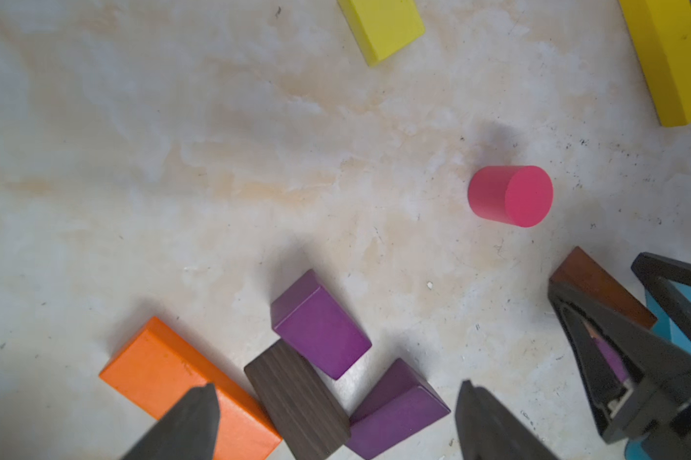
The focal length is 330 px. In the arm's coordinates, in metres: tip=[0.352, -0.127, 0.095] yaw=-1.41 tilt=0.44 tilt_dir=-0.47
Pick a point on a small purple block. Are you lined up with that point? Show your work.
Small purple block: at (312, 321)
Going straight down, the gripper lands at: (293, 311)
Gap right in the picture ≈ 0.009 m
Gap up in the picture ≈ -0.007 m
Picture right, in the arm's axes = (cos(yaw), sin(yaw)) = (cos(-1.41), sin(-1.41)) = (0.160, -0.987)
Picture up, in the arm's axes = (-sin(yaw), cos(yaw)) = (0.987, 0.160)
Move = gap right · picture right + gap up · picture up = 0.009 · (0.160, -0.987) + (-0.007) · (0.987, 0.160) = (-0.005, -0.010) m
Target = tip + move = (0.352, -0.127) + (-0.005, -0.010) = (0.347, -0.137) m
Distance to move = √((-0.005)² + (-0.010)²) = 0.011 m
Lined up (within 0.02 m)? 0.011 < 0.02, so yes
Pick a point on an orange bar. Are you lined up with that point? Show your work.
Orange bar: at (155, 369)
Going straight down, the gripper lands at: (293, 311)
Gap right in the picture ≈ -0.064 m
Gap up in the picture ≈ -0.023 m
Picture right, in the arm's axes = (cos(yaw), sin(yaw)) = (cos(-1.41), sin(-1.41)) = (0.160, -0.987)
Picture up, in the arm's axes = (-sin(yaw), cos(yaw)) = (0.987, 0.160)
Move = gap right · picture right + gap up · picture up = -0.064 · (0.160, -0.987) + (-0.023) · (0.987, 0.160) = (-0.033, 0.059) m
Target = tip + move = (0.352, -0.127) + (-0.033, 0.059) = (0.319, -0.068) m
Distance to move = √((-0.033)² + 0.059²) = 0.068 m
Lined up (within 0.02 m)? 0.068 ≥ 0.02, so no
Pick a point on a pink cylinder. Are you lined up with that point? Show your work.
Pink cylinder: at (510, 192)
Going straight down, the gripper lands at: (293, 311)
Gap right in the picture ≈ 0.110 m
Gap up in the picture ≈ 0.051 m
Picture right, in the arm's axes = (cos(yaw), sin(yaw)) = (cos(-1.41), sin(-1.41)) = (0.160, -0.987)
Picture up, in the arm's axes = (-sin(yaw), cos(yaw)) = (0.987, 0.160)
Move = gap right · picture right + gap up · picture up = 0.110 · (0.160, -0.987) + 0.051 · (0.987, 0.160) = (0.068, -0.100) m
Target = tip + move = (0.352, -0.127) + (0.068, -0.100) = (0.420, -0.227) m
Distance to move = √(0.068² + (-0.100)²) = 0.121 m
Lined up (within 0.02 m)? 0.121 ≥ 0.02, so no
